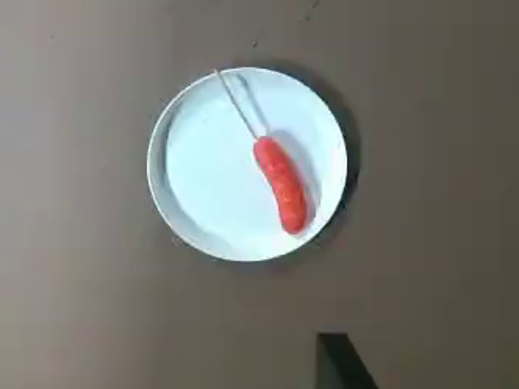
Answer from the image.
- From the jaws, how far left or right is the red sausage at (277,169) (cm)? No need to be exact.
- 10 cm to the right.
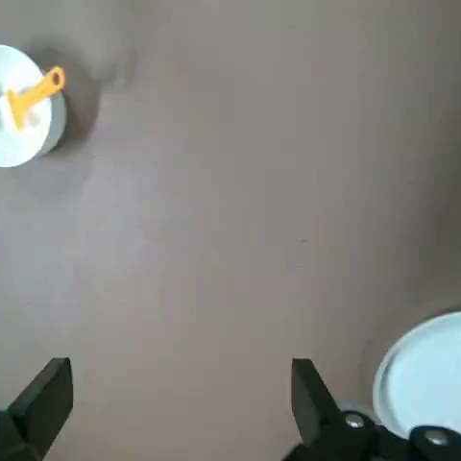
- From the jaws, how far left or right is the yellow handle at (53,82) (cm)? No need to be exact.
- 13 cm to the left.
